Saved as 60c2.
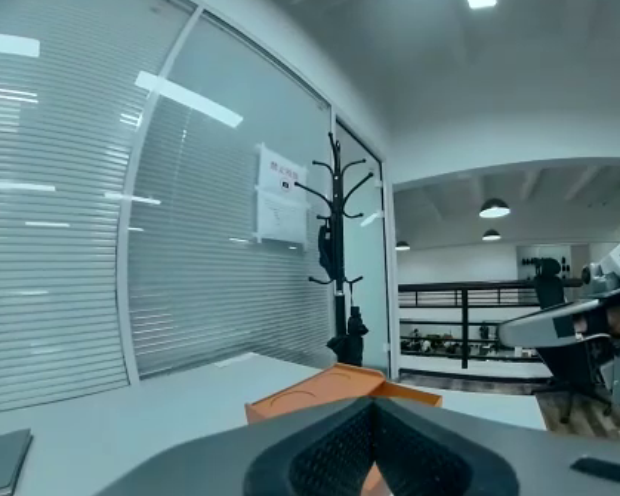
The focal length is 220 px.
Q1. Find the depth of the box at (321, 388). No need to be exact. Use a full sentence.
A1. The box at (321, 388) has a depth from the camera of 0.4m.

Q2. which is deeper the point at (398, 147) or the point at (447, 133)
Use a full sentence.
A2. Of the point at (398, 147) and the point at (447, 133), the more remote from the camera is the point at (398, 147).

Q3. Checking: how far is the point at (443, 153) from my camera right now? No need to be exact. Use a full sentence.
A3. The image puts the point at (443, 153) at a depth of 2.1m.

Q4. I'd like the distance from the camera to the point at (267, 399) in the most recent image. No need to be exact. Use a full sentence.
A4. The point at (267, 399) in the most recent image sits 0.4m from the camera.

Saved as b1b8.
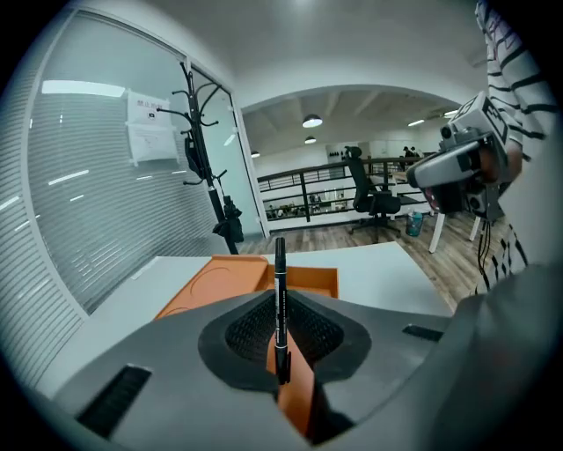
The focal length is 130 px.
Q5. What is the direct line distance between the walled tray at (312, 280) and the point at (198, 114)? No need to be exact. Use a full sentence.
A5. The real-world distance between the walled tray at (312, 280) and the point at (198, 114) is approximately 0.9m.

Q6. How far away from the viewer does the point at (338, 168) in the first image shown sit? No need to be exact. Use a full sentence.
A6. The point at (338, 168) in the first image shown appears at a camera distance of 1.1m.

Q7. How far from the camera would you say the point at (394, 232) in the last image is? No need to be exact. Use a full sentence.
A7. The z-distance from the camera to the point at (394, 232) in the last image is 1.5m.

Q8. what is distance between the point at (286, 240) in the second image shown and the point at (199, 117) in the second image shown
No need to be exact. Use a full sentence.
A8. In the real scene, the point at (286, 240) in the second image shown and the point at (199, 117) in the second image shown are separated by 1.8m, point to point.

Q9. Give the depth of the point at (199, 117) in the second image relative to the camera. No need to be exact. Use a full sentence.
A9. The distance between the lens and the point at (199, 117) in the second image is 0.5m.

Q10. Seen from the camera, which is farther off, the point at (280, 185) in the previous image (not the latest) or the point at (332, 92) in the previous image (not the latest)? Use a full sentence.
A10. Of the pair the point at (280, 185) in the previous image (not the latest) and the point at (332, 92) in the previous image (not the latest), the one farther out is the point at (332, 92) in the previous image (not the latest).

